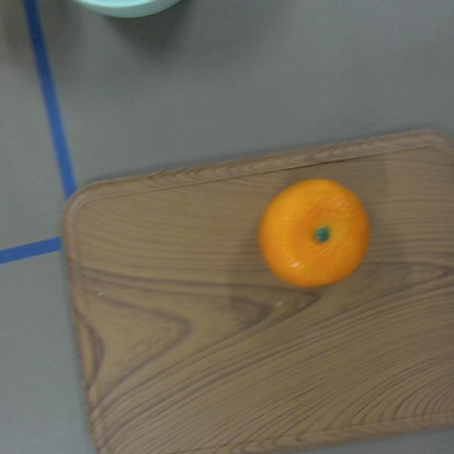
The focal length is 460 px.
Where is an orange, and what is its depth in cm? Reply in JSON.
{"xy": [313, 234], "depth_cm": 28.5}
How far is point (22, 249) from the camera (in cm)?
34.8
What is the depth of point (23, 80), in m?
0.35
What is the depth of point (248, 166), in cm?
33.6
